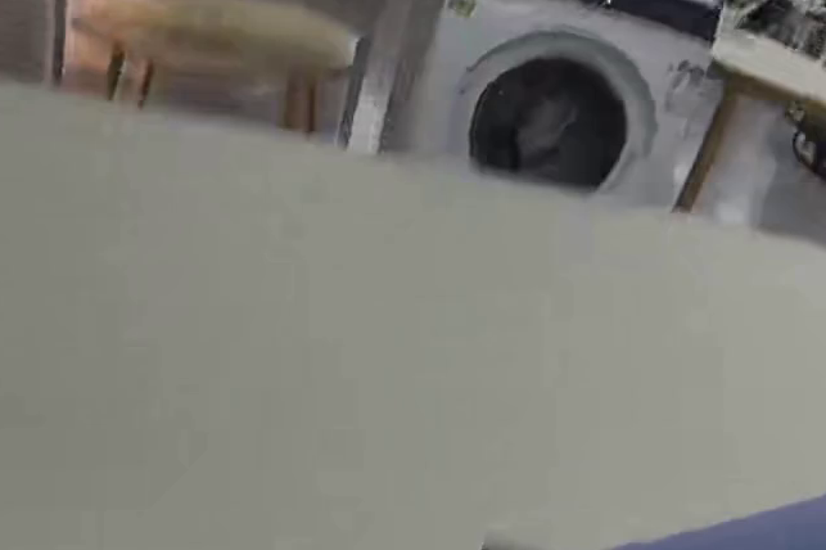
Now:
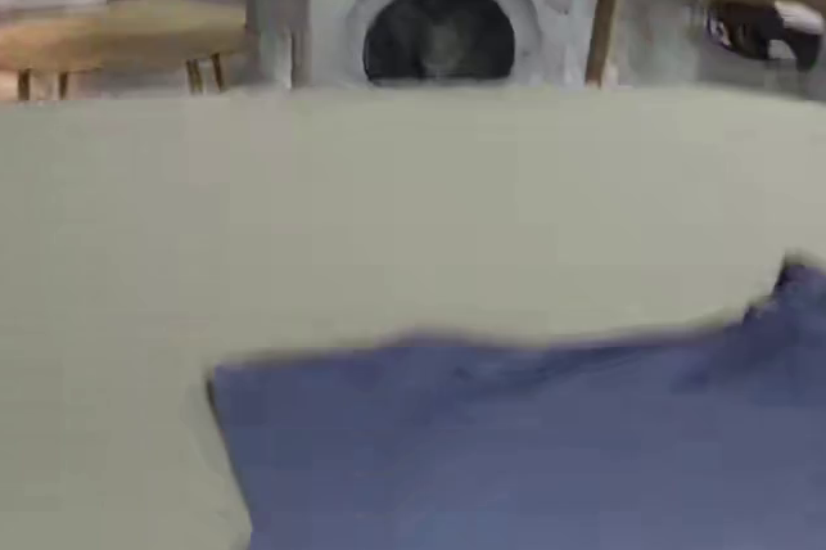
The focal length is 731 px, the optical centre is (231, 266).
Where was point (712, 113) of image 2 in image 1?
[803, 272]
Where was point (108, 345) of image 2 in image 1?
[197, 460]
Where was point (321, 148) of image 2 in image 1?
[436, 242]
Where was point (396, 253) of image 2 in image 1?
[504, 400]
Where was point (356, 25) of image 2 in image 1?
[471, 85]
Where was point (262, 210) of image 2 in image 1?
[371, 312]
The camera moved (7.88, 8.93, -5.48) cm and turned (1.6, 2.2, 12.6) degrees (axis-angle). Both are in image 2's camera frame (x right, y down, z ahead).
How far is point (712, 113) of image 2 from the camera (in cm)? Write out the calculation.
In image 1: (803, 272)
Lens distortion: too large to triangulate
Depth ≈ 96.2 cm
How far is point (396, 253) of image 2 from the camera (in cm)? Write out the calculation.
In image 1: (504, 400)
Lens distortion: too large to triangulate
Depth ≈ 63.4 cm
